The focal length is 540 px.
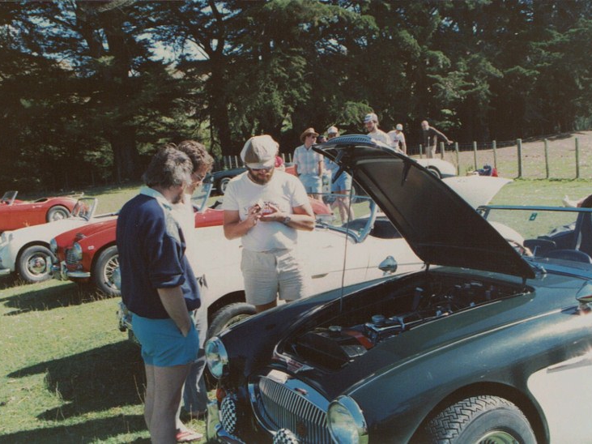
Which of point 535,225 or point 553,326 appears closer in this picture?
point 553,326

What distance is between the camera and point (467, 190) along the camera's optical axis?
5194 mm

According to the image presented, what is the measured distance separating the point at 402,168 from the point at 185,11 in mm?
31163

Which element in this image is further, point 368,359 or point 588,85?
point 588,85

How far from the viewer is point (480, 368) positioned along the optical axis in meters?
2.35

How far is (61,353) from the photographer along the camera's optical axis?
5610 millimetres

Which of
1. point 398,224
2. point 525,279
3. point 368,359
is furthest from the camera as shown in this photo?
point 398,224

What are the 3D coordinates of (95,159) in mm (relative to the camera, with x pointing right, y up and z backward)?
(-12628, 3964, -34267)

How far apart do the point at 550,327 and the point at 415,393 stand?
0.81 m

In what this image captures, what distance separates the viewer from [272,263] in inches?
156

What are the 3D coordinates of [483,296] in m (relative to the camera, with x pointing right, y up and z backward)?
(1.12, -0.45, -3.28)

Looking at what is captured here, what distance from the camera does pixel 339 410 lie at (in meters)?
2.25

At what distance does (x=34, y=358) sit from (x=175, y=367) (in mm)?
3399

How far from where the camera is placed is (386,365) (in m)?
2.41

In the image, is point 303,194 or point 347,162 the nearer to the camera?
point 347,162

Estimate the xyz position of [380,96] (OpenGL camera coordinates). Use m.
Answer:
(4.93, 7.32, -31.93)

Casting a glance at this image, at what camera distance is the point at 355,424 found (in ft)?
7.20

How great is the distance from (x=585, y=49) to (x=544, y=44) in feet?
7.79

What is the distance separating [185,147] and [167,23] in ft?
98.7

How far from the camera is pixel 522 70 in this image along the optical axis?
32.9 metres

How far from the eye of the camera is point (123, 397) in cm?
444

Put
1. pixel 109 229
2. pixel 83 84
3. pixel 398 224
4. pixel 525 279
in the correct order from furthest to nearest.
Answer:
pixel 83 84
pixel 109 229
pixel 398 224
pixel 525 279

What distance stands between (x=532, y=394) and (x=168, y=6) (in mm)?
31470
